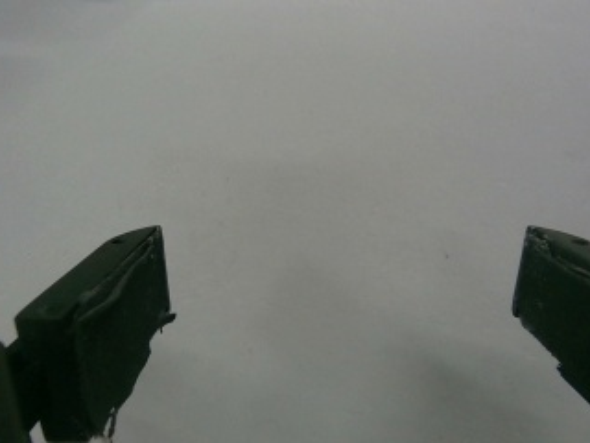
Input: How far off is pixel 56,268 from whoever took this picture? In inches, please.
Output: 5.9 in.
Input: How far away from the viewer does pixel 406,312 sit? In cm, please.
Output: 13.4 cm.
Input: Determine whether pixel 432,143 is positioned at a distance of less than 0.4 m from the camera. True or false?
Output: True.
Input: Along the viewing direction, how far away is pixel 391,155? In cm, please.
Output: 17.3 cm.
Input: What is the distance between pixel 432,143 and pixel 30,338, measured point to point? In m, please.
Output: 0.162 m.
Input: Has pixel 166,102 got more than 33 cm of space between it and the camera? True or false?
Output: False.
